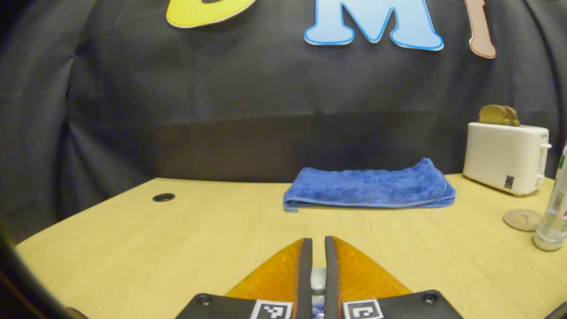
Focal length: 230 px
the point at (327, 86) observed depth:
498 millimeters
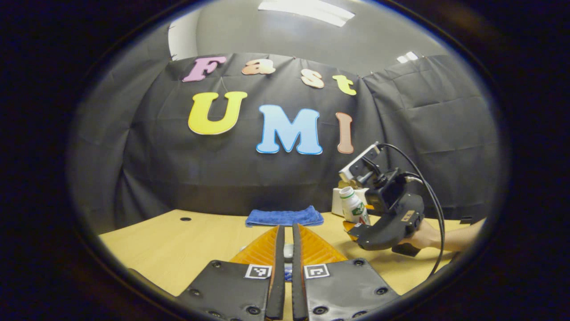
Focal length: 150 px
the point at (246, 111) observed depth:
762 millimeters
